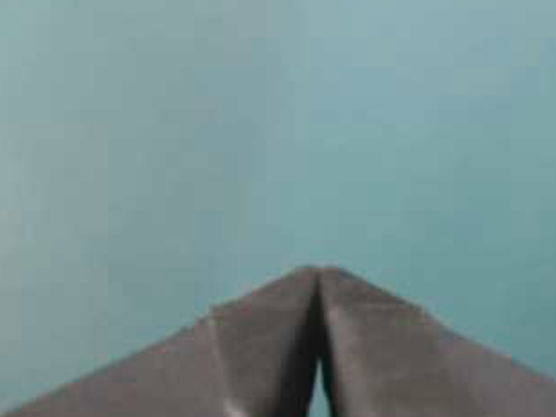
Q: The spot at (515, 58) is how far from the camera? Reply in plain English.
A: From the lens, the spot at (515, 58) is about 27.6 cm away.
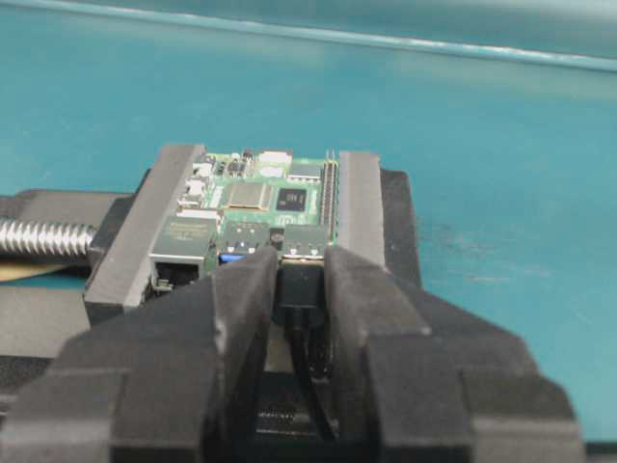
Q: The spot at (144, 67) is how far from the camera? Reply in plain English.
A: From the lens, the spot at (144, 67) is about 48.6 cm away.
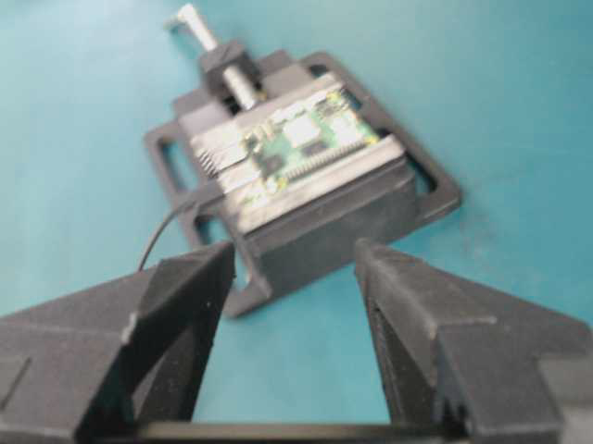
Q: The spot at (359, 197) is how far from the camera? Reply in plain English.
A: From the lens, the spot at (359, 197) is about 33.0 cm away.
